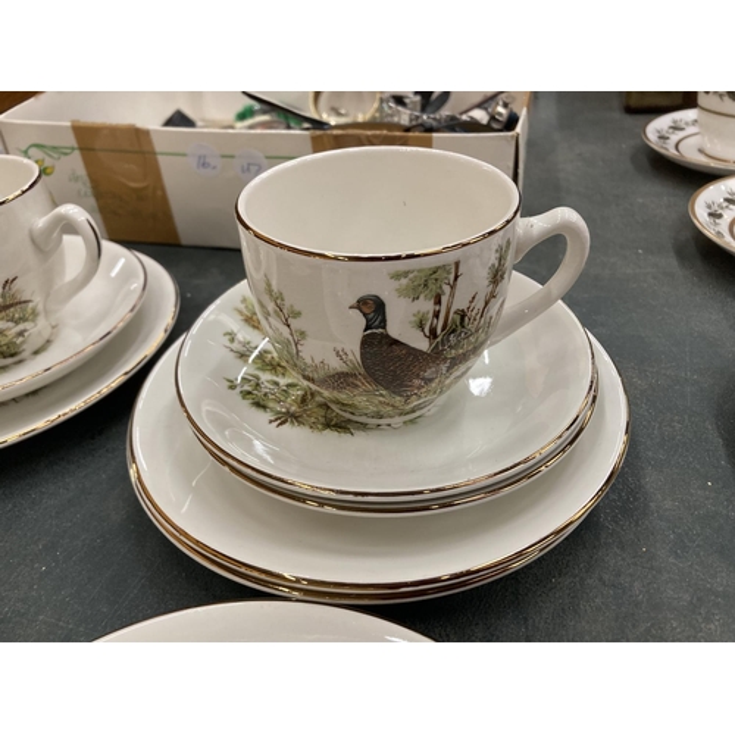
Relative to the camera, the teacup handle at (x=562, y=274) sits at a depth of 34.7 cm.
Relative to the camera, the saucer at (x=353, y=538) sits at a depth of 31.4 cm.
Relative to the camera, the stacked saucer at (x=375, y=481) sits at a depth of 31.1 cm.
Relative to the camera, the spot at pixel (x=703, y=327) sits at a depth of 42.8 cm.
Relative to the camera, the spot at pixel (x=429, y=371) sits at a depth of 32.8 cm.
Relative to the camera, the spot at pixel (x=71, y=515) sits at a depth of 35.4 cm.
